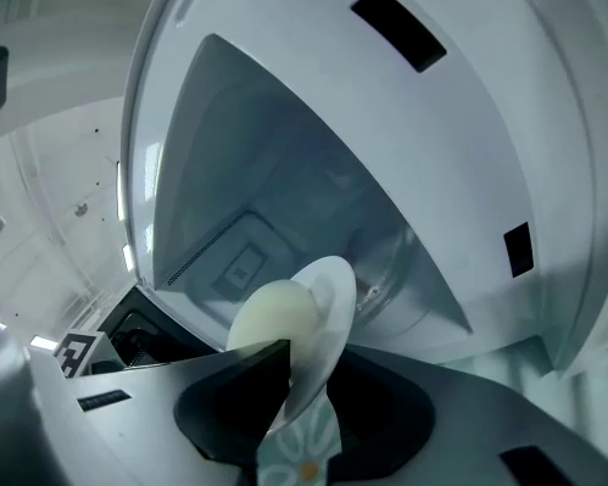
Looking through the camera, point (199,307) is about 24.2 cm away.
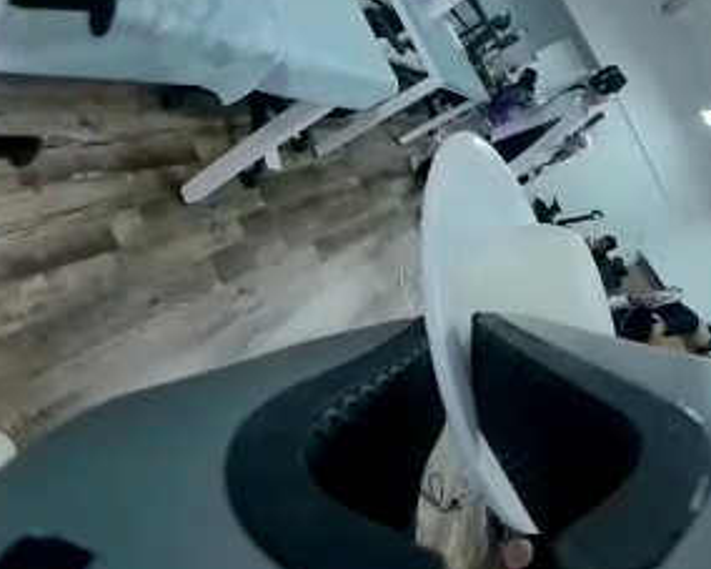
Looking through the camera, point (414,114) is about 269.1 cm away.
